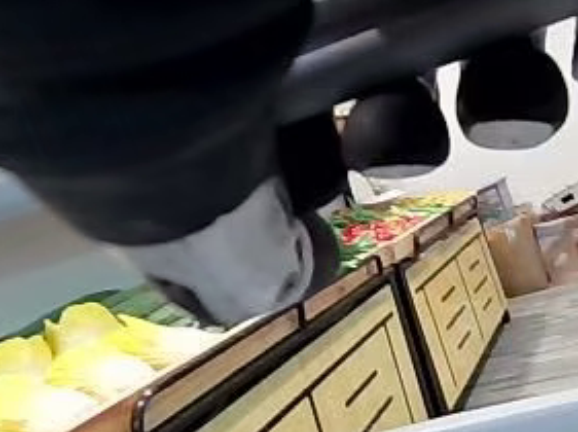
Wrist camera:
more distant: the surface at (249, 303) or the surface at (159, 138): The surface at (249, 303).
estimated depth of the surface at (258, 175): 86 millimeters.
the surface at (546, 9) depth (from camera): 79 millimeters.
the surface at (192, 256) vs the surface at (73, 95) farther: The surface at (192, 256).
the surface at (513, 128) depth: 100 millimeters.
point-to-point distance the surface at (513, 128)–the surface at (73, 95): 68 millimeters.
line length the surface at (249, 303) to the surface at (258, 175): 28 millimeters.
